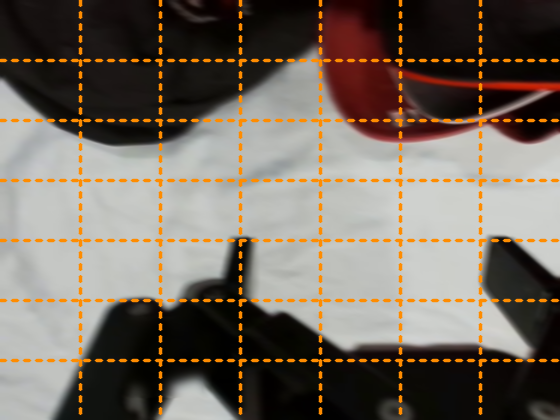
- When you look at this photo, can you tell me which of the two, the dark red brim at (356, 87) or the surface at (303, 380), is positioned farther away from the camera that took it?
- The dark red brim at (356, 87).
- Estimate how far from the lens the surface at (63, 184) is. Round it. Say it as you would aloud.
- Forty-four centimetres.
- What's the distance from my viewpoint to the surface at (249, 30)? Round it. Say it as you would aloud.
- Thirty-two centimetres.
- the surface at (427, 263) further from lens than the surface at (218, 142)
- Yes.
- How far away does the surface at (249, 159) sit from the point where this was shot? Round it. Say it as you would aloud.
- Forty-three centimetres.
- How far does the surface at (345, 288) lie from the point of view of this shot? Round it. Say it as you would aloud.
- Fifty-three centimetres.
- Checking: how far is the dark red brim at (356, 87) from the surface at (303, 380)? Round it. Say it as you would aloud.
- Thirty-three centimetres.
